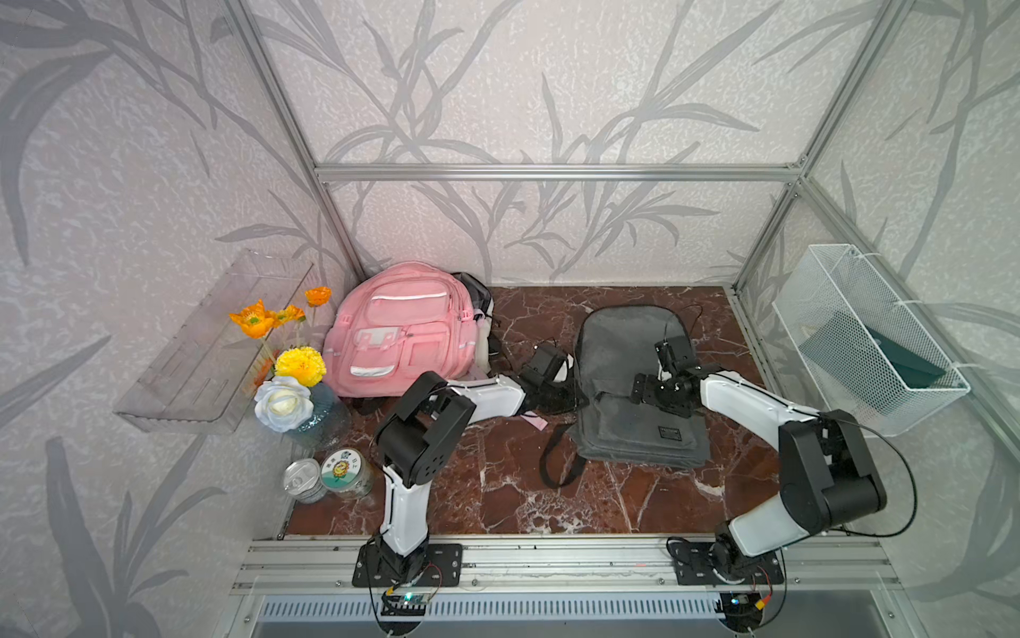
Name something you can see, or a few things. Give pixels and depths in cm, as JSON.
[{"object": "aluminium mounting rail", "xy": [489, 564], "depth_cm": 76.3}, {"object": "green labelled tin can", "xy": [347, 472], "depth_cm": 78.2}, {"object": "silver tin can", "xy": [302, 477], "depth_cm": 80.9}, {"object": "yellow artificial flower", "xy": [305, 363], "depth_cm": 68.3}, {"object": "teal glass vase", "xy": [329, 422], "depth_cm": 95.2}, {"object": "green book", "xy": [909, 368], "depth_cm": 64.1}]
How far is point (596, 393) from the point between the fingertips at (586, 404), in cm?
3.8
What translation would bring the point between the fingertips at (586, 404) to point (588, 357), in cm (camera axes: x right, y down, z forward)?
1.6, -10.5, 8.3
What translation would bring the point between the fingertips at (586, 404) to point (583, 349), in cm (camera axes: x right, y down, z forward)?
0.3, -12.3, 9.9
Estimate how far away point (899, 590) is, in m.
0.73
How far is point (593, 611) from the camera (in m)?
0.71
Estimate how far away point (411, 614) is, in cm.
71.8
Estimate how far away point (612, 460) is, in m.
0.87
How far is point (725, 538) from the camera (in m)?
0.67
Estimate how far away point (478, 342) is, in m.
1.04
